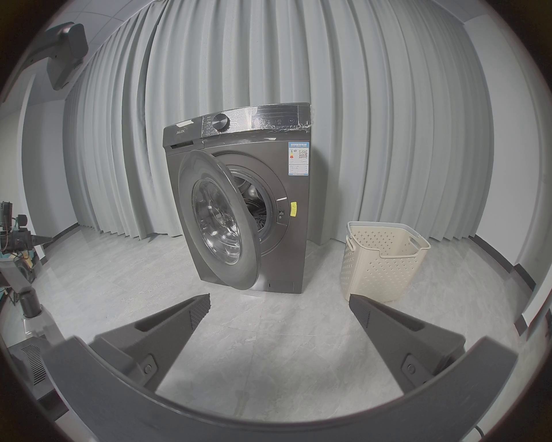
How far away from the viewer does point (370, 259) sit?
1.760ft

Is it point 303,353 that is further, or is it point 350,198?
point 350,198

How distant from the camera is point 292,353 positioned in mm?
470

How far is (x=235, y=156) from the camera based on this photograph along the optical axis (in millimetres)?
499

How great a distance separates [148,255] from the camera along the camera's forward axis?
3.433 feet

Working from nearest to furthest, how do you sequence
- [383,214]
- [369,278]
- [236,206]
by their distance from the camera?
[236,206]
[369,278]
[383,214]

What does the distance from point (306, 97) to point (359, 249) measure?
95.7cm

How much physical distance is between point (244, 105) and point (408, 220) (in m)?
1.547

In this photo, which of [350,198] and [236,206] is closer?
[236,206]

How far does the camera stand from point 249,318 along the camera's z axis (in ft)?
2.060

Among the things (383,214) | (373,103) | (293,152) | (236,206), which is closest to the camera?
(236,206)

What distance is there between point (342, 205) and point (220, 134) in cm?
95.3

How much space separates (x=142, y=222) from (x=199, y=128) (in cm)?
130.9

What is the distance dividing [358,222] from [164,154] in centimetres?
156.0

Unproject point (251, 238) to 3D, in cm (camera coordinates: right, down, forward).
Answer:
(-5.3, 3.7, 32.2)

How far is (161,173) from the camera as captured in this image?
1091 millimetres

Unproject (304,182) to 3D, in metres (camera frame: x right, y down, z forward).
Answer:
(0.096, -0.134, 0.499)

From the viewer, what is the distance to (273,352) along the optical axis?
1.560ft

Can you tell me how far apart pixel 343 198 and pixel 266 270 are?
77.4 cm

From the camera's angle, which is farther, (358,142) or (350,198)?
(350,198)

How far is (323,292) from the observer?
0.753m

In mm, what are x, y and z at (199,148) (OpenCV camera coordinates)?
(-287, -273, 492)

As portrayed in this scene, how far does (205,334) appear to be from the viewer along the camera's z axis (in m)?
0.533
